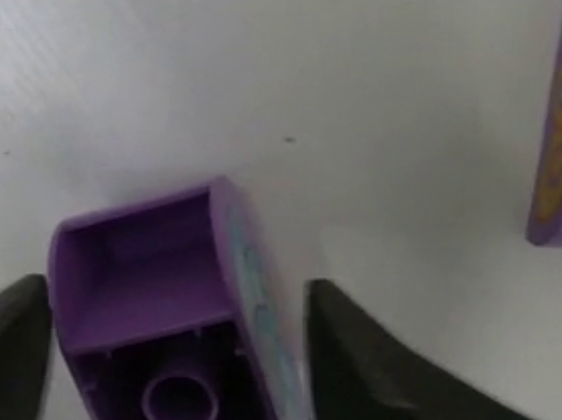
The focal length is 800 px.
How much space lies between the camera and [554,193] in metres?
0.15

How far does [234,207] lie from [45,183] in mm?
44

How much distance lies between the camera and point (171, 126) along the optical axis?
6.29 inches

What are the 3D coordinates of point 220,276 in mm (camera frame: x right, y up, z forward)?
(-10, -11, 134)

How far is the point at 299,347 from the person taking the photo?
7.00 inches

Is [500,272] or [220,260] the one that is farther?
[500,272]

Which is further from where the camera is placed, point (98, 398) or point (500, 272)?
point (500, 272)

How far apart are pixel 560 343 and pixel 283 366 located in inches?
2.49

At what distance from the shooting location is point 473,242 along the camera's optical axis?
0.549 feet

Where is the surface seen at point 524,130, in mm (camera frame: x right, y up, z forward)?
(47, 15, 158)

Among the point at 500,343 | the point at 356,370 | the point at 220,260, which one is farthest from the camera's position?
the point at 500,343

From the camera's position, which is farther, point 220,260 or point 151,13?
point 151,13

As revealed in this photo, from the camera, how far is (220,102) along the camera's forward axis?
0.517 feet

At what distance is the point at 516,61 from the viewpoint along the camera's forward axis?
0.15 meters

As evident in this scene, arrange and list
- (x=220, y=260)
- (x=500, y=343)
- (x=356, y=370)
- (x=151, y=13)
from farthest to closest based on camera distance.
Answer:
1. (x=500, y=343)
2. (x=151, y=13)
3. (x=220, y=260)
4. (x=356, y=370)

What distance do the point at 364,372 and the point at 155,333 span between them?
4.2 centimetres

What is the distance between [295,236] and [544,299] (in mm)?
54

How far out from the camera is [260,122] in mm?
159

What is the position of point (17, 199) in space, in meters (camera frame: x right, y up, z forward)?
(-0.057, 0.002, 0.166)

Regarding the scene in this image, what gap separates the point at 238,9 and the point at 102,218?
47 mm

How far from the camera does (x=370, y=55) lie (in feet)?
0.50

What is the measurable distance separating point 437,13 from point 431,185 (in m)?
0.03

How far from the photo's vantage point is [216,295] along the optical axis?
131mm
